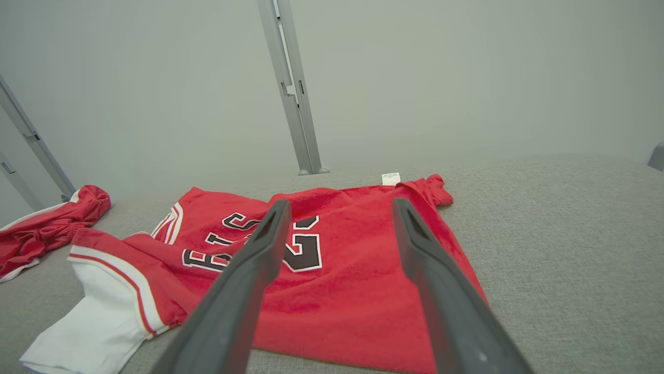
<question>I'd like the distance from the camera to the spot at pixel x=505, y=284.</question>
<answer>21.3 cm</answer>
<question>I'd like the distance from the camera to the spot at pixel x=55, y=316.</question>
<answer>26.5 cm</answer>
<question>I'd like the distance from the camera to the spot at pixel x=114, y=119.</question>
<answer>82.1 cm</answer>
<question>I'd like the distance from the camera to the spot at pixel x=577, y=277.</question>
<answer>20.7 cm</answer>
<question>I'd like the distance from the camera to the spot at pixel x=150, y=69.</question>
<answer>72.1 cm</answer>
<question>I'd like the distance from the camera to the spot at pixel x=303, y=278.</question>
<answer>24.3 cm</answer>
